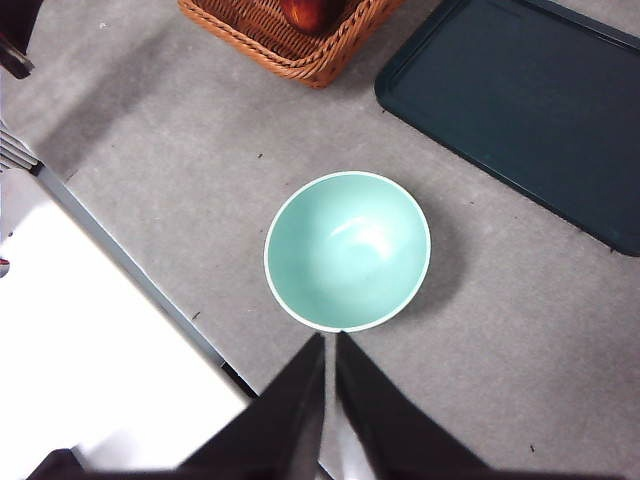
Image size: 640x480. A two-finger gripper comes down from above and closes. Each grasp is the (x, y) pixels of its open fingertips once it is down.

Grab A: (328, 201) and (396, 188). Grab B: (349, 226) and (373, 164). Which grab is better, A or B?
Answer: B

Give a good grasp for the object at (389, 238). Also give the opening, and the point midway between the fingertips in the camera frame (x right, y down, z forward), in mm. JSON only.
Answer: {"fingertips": [[356, 160], [363, 231]], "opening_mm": 63, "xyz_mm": [26, -35, 361]}

